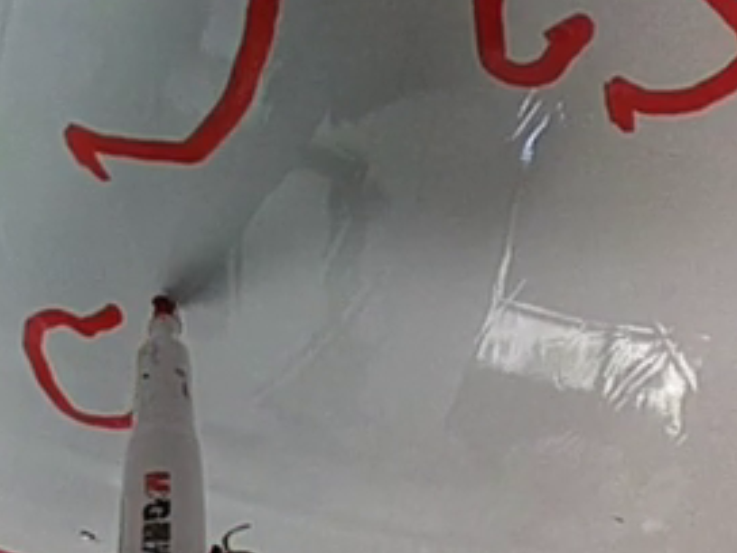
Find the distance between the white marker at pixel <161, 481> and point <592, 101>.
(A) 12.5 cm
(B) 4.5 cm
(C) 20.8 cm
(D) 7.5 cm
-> (D)
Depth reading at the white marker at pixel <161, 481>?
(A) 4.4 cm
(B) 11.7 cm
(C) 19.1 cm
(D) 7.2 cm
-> (B)
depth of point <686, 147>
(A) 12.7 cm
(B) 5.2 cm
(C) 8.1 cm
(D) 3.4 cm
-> (A)
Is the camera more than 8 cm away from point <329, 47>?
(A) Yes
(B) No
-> (A)
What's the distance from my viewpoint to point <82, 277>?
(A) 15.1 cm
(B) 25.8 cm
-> (A)
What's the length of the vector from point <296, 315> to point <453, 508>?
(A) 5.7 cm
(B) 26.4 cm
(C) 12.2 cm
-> (A)
